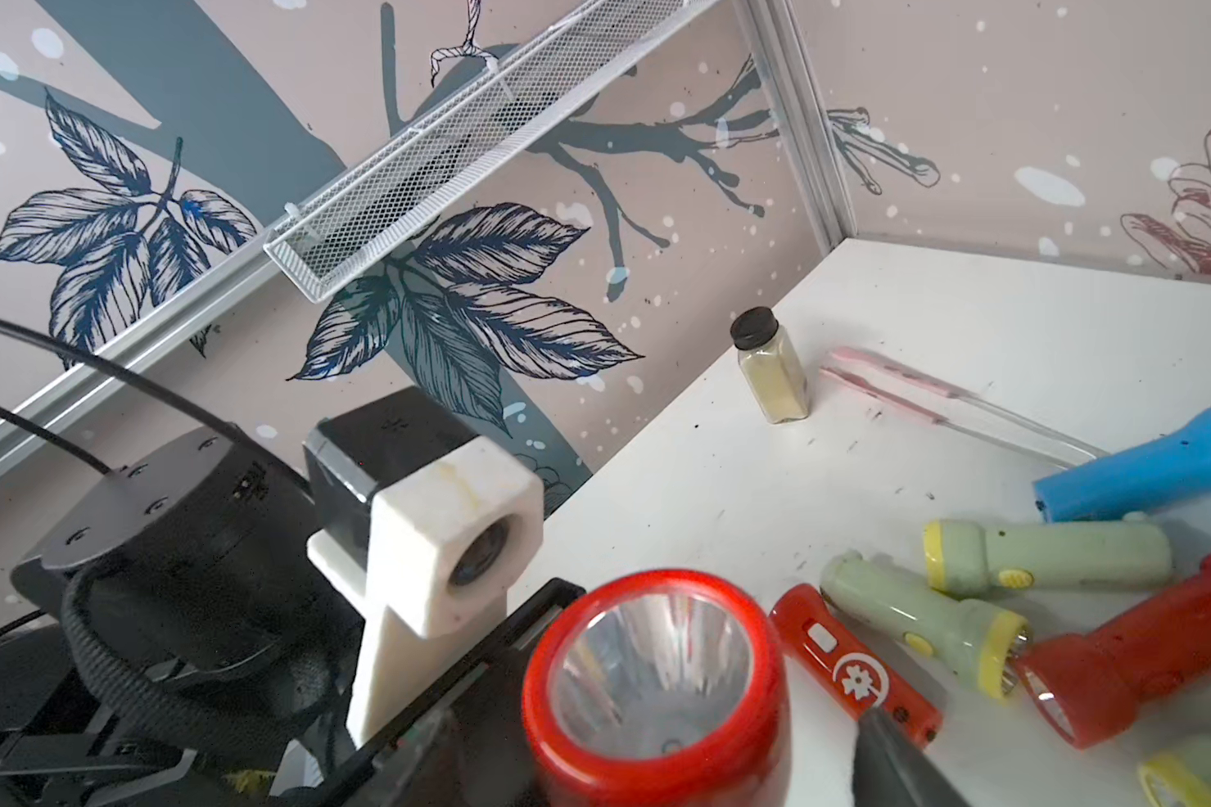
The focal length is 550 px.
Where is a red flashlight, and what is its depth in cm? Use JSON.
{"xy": [653, 773], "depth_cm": 8.0}
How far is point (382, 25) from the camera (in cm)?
47.8
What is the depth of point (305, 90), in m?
0.467
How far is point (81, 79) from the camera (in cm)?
40.5
